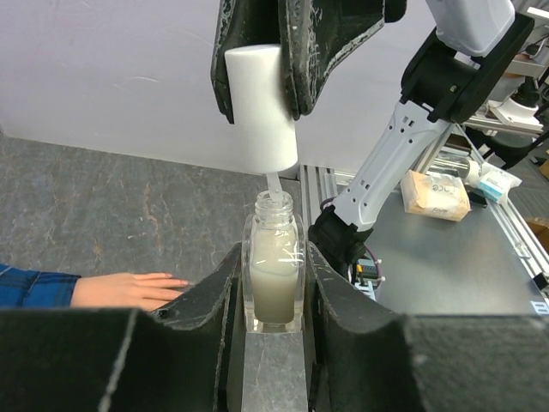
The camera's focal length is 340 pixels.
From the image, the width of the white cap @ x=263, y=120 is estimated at 1.4 cm.
